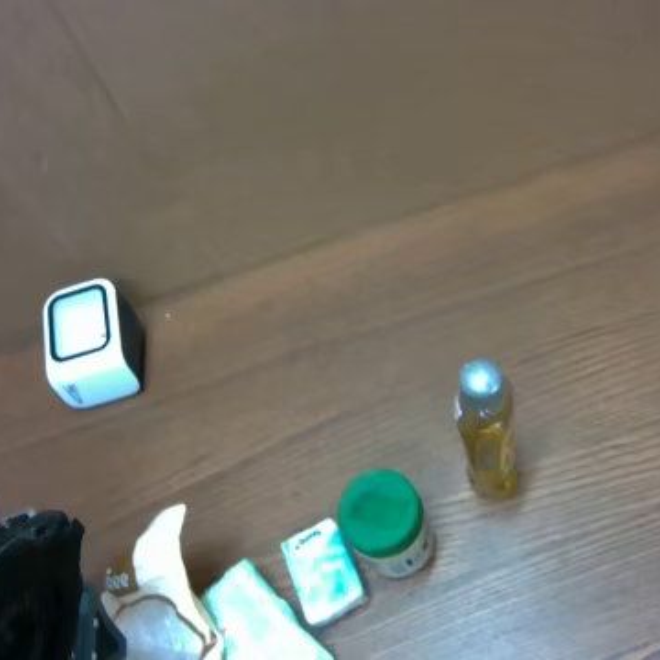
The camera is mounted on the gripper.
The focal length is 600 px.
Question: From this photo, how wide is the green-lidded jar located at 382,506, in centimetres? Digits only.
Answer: 6

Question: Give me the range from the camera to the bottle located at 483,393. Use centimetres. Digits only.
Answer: 42

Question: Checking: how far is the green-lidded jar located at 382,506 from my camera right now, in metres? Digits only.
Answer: 0.47

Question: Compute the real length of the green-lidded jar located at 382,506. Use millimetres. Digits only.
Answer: 90

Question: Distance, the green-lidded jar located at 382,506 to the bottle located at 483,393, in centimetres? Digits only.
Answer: 13

